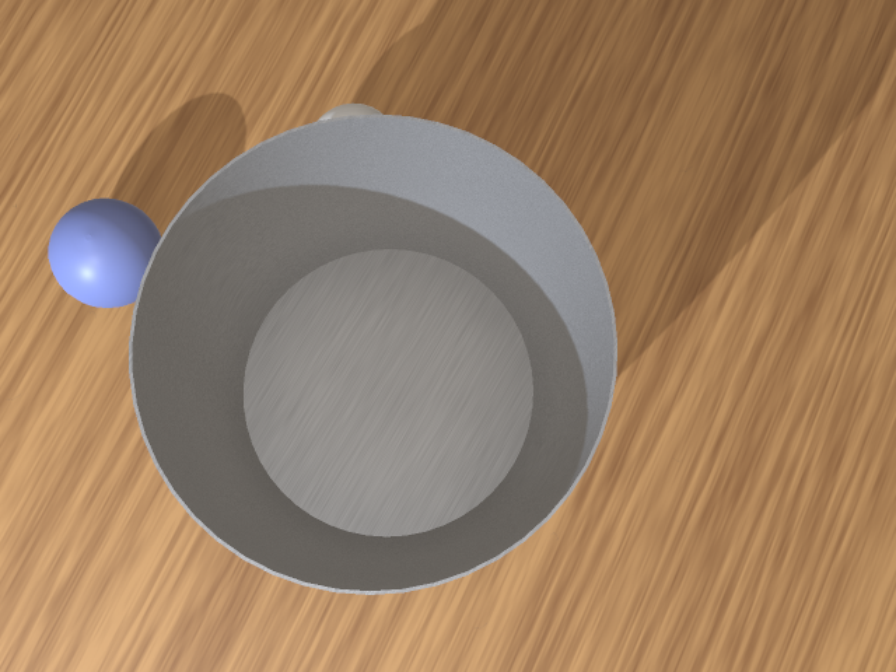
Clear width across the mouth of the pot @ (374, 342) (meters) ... 0.168 m
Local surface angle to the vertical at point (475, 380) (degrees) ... 90°
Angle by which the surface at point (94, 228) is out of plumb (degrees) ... 79°
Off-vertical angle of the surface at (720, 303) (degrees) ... 90°
